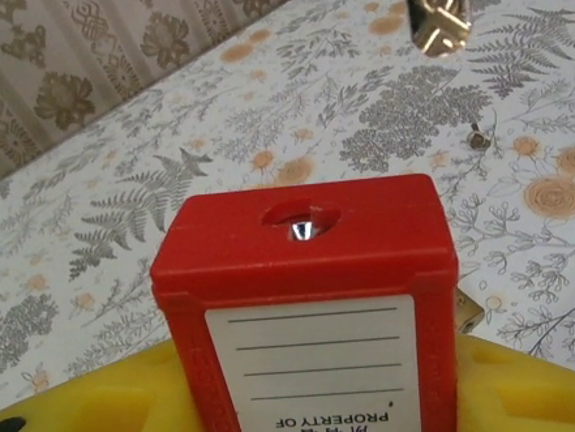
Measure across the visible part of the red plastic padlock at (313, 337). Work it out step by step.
True size ≈ 3.7 cm
Edge pixels: (177, 349), (452, 325)
Apparent size = √((452 - 177)² + (349 - 325)²) = 276 px
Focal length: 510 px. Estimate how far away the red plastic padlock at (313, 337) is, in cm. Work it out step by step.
Distance from the camera = focal length × true size / apparent size = 510 × 3.7 / 276 = 6.8 cm
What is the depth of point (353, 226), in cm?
6.7
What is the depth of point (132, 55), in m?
0.617
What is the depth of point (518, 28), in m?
0.516
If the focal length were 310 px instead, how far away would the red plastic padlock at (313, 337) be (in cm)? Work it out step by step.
Distance from the camera = focal length × true size / apparent size = 310 × 3.7 / 276 = 4.2 cm
